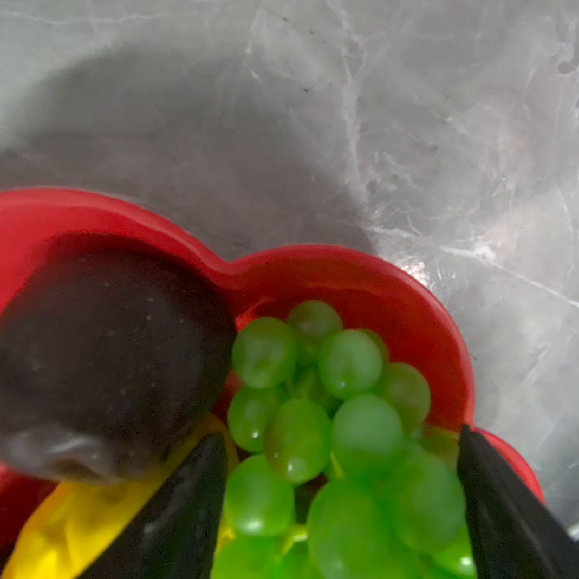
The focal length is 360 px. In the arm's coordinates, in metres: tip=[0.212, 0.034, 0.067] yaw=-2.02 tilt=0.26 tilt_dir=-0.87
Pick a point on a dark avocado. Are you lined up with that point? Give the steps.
Dark avocado: pixel (96, 363)
Going straight down, the gripper lands at: (334, 453)
Error right in the picture ≈ -0.054 m
Error up in the picture ≈ 0.029 m
Picture right, in the arm's axes = (cos(yaw), sin(yaw)) = (cos(-2.02), sin(-2.02)) = (-0.434, -0.901)
Picture up, in the arm's axes = (-sin(yaw), cos(yaw)) = (0.901, -0.434)
Move = error right * picture right + error up * picture up = -0.054 * (-0.434, -0.901) + 0.029 * (0.901, -0.434) = (0.050, 0.036) m
New position = tip + move = (0.212, 0.034) + (0.050, 0.036) = (0.262, 0.070) m
Length of the move = sqrt(0.050^2 + 0.036^2) = 0.062 m
Lined up (within 0.02 m)? 0.062 >= 0.02, so no
